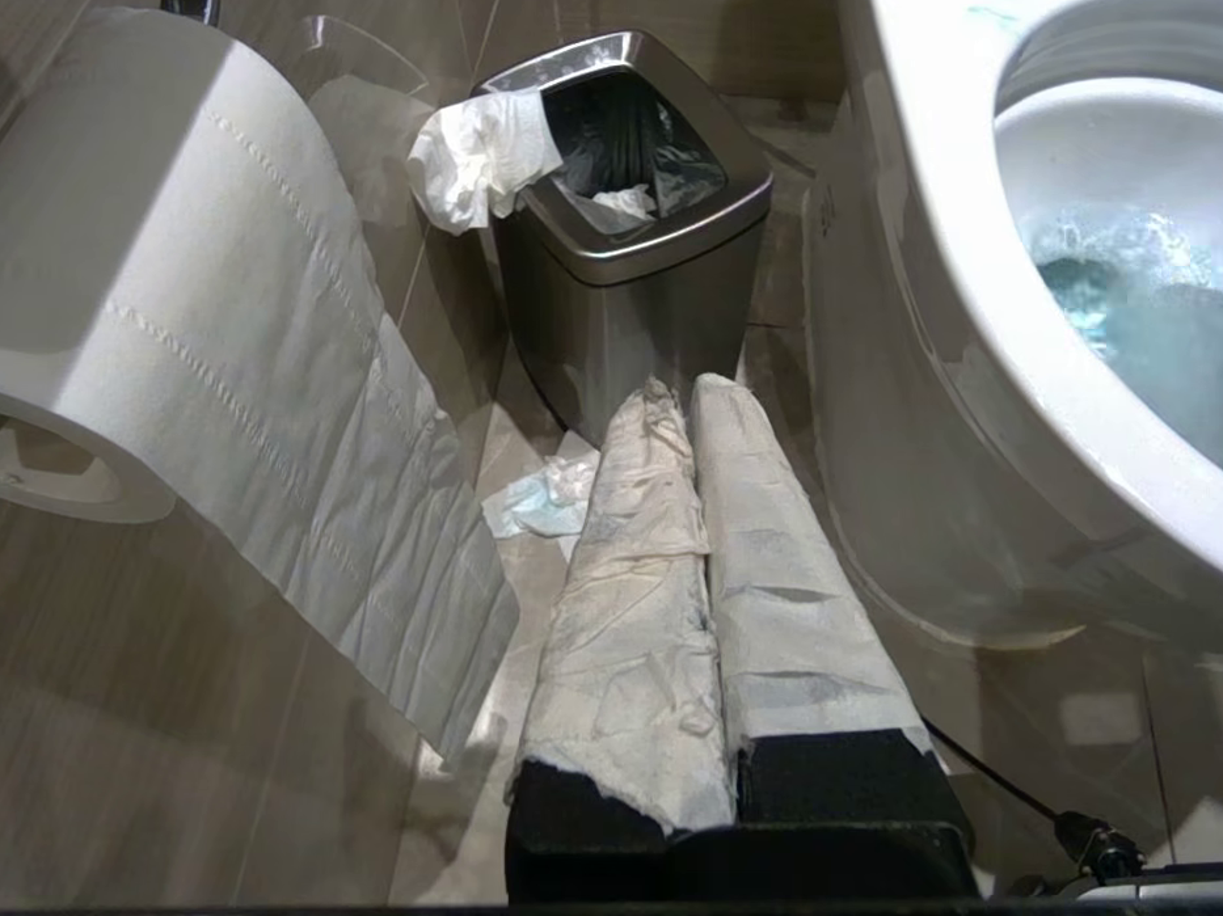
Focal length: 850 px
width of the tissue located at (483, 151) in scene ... 10.9 centimeters
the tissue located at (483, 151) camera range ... 63.7 centimeters
